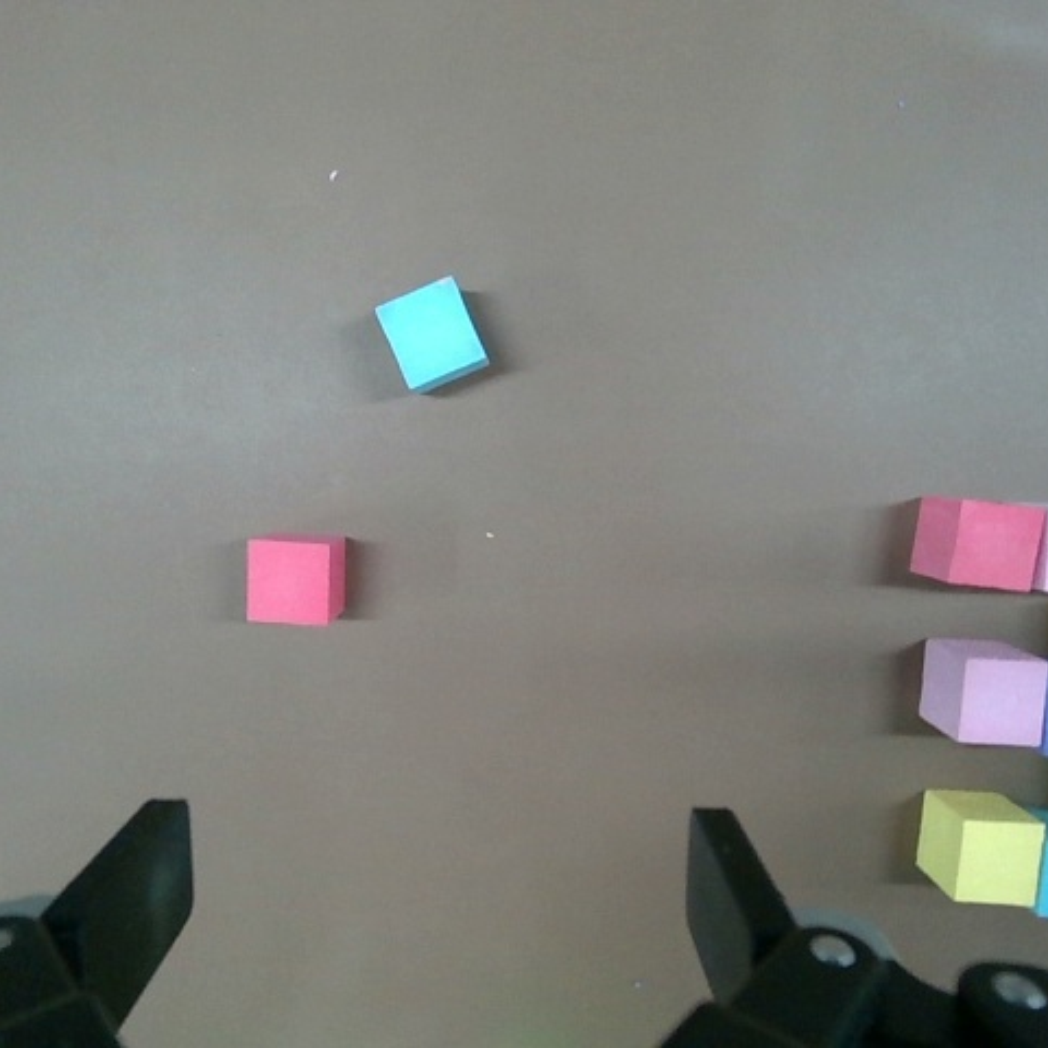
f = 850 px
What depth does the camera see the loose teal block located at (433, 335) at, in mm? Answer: 584
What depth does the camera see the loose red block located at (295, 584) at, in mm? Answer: 602
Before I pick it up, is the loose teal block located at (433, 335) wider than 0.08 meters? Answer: no
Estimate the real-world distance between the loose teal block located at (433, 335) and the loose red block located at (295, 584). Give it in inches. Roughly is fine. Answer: 8
